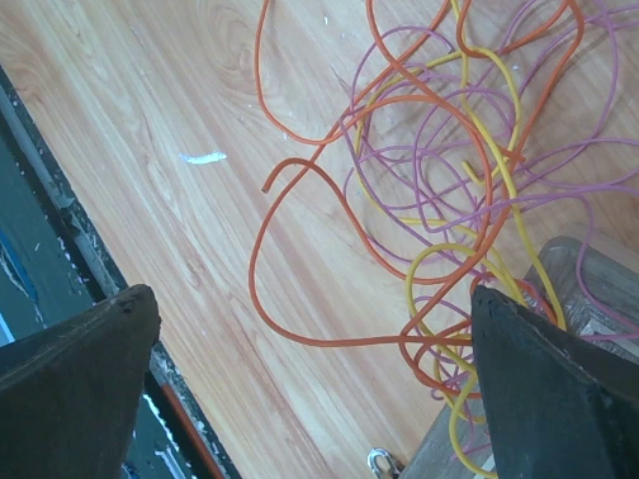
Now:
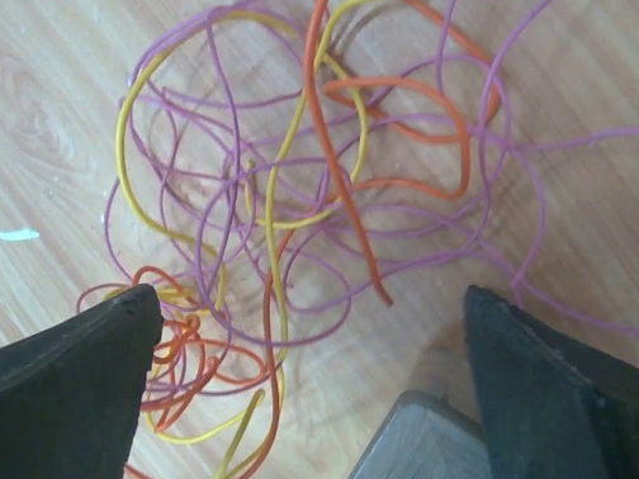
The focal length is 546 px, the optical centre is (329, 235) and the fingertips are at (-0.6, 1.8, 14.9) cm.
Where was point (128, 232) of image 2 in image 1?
[305, 146]
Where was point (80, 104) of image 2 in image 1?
[281, 41]
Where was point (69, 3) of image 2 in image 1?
out of view
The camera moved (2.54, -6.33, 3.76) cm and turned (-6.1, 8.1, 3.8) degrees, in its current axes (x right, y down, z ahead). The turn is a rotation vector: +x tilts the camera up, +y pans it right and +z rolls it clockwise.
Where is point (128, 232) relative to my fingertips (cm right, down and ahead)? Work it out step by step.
Same point in image 1: (305, 146)
Lens distortion: small
Corrected for the turn = (305, 146) rotated by (6.1, -8.1, -3.8) degrees = (217, 87)
Shift in y = 87 - 232 = -145 px
Pixels from centre = 87 - 235 = -148 px
Depth = (focal length * move down - pixels from centre * move ahead) / shift = (546 * (-6.33) - (-148) * 3.76) / (-145) = (-3456.18 - (-556.48)) / (-145) = -2899.7 / (-145) = 20.0 cm
Right of the camera = (x - centre x) * depth / focal length = (128 - 329) * 20.0 / 546 = -7.4 cm
Down from the camera = (y - centre y) * depth / focal length = (232 - 235) * 20.0 / 546 = -0.1 cm
From the fingertips = (right, down, depth) - fingertips = (-7.4, -0.1, 20.0) - (-0.6, 1.8, 14.9) = (-6.8, -1.9, 5.1) cm
Between the fingers? no
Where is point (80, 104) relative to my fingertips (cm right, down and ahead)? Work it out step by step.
Same point in image 1: (281, 41)
Lens distortion: small
Corrected for the turn = (281, 41) rotated by (6.1, -8.1, -3.8) degrees = (182, -27)
Shift in y = -27 - 104 = -131 px
Pixels from centre = -27 - 235 = -262 px
Depth = (focal length * move down - pixels from centre * move ahead) / shift = (546 * (-6.33) - (-262) * 3.76) / (-131) = (-3456.18 - (-985.12)) / (-131) = -2471.06 / (-131) = 18.9 cm
Right of the camera = (x - centre x) * depth / focal length = (80 - 329) * 18.9 / 546 = -8.6 cm
Down from the camera = (y - centre y) * depth / focal length = (104 - 235) * 18.9 / 546 = -4.5 cm
From the fingertips = (right, down, depth) - fingertips = (-8.6, -4.5, 18.9) - (-0.6, 1.8, 14.9) = (-8.0, -6.3, 4.0) cm
Between the fingers? no
